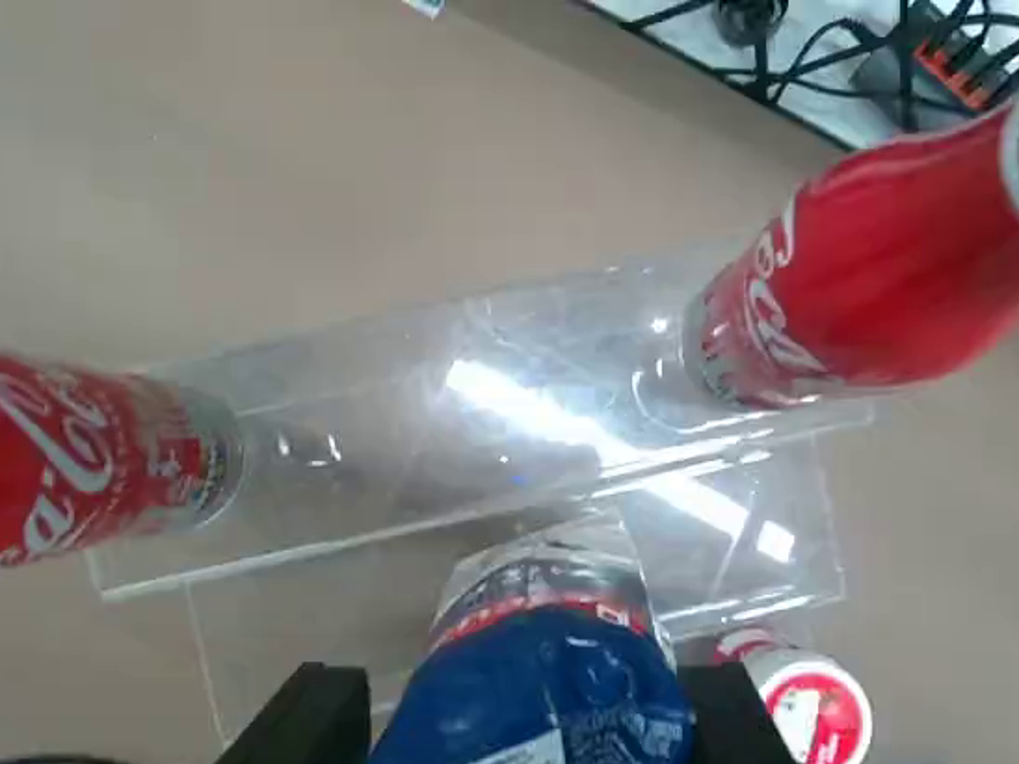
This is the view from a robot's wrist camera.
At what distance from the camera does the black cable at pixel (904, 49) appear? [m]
0.396 m
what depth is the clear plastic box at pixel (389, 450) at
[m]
0.255 m
